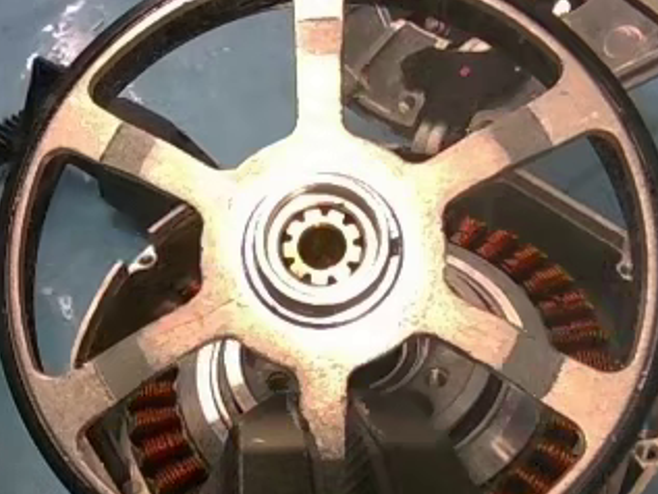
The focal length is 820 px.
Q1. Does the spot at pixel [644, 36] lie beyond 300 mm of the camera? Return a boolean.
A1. false

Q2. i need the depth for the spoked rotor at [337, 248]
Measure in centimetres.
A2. 9.9 cm

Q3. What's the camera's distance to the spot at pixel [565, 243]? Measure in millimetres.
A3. 123 mm

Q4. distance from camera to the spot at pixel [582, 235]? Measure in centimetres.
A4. 11.8 cm

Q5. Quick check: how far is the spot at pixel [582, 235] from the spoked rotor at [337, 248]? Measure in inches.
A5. 1.5 in

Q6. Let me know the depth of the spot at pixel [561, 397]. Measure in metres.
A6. 0.096 m

